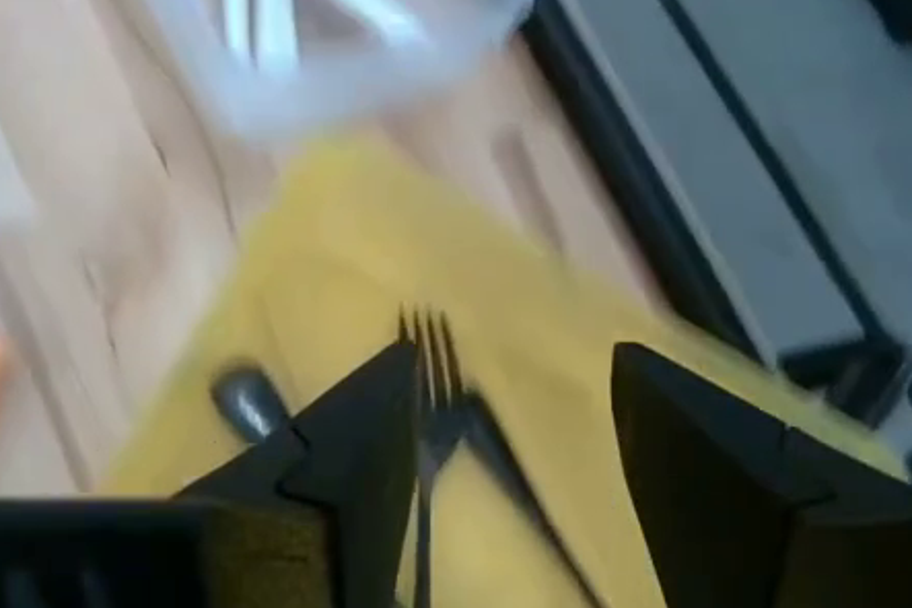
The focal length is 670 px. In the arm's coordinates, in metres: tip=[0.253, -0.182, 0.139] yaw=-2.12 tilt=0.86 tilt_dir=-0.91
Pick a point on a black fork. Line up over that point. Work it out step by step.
Black fork: at (445, 423)
Spot straight below the gripper: (326, 469)
Error right in the image ≈ 0.043 m
Error up in the image ≈ 0.019 m
Image right, in the arm's axes = (cos(yaw), sin(yaw)) = (cos(-2.12), sin(-2.12)) = (-0.522, -0.853)
Image up, in the arm's axes = (-sin(yaw), cos(yaw)) = (0.853, -0.522)
Move = error right · image right + error up · image up = 0.043 · (-0.522, -0.853) + 0.019 · (0.853, -0.522) = (-0.006, -0.047) m
Target = tip + move = (0.253, -0.182) + (-0.006, -0.047) = (0.247, -0.229) m
Length of the move = √((-0.006)² + (-0.047)²) = 0.047 m
Lined up before the move (within 0.02 m)? 0.047 ≥ 0.02, so no
